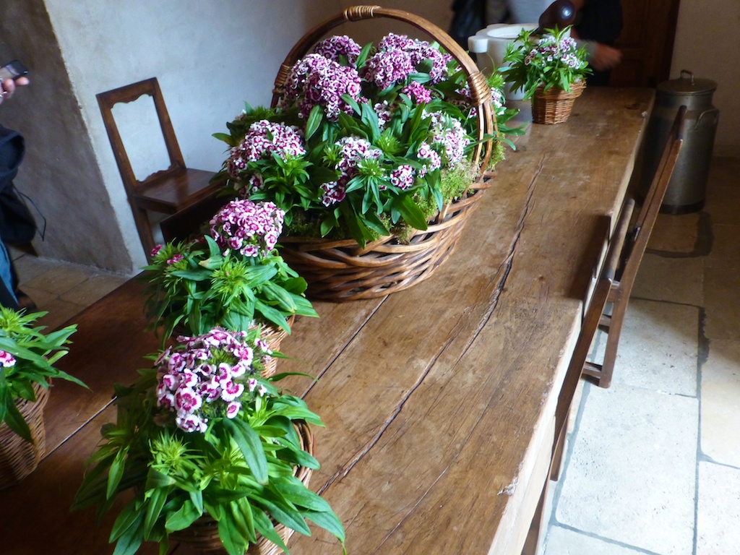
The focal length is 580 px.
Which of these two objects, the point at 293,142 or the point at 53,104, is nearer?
the point at 293,142

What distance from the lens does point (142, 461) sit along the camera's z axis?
27.2 inches

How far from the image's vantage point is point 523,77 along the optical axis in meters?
2.03

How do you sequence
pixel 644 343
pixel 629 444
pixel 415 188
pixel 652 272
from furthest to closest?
pixel 652 272 → pixel 644 343 → pixel 629 444 → pixel 415 188

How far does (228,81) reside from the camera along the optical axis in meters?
3.23

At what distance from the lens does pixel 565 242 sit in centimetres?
140

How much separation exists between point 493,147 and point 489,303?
1.75ft

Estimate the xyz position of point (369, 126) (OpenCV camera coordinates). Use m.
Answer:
(0.00, -0.29, 1.12)

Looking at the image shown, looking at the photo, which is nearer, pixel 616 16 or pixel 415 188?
pixel 415 188

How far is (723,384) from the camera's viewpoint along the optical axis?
2.12 meters

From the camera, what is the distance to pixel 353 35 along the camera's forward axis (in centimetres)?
429

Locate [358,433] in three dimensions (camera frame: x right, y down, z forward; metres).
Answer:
(-0.02, 0.25, 0.92)

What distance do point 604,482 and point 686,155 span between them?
6.50 feet

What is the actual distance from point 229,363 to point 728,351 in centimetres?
223

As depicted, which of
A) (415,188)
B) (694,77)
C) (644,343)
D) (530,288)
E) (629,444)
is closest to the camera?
(415,188)

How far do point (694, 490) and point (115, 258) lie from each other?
105 inches

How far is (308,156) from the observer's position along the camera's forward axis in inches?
44.5

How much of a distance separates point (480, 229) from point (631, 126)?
0.98 metres

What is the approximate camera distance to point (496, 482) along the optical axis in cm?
82

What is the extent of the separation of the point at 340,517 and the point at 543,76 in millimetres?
1680

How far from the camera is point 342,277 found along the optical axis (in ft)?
3.85

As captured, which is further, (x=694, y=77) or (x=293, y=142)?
(x=694, y=77)

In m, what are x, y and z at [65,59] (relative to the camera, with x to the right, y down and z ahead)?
(-1.25, -0.90, 2.37)
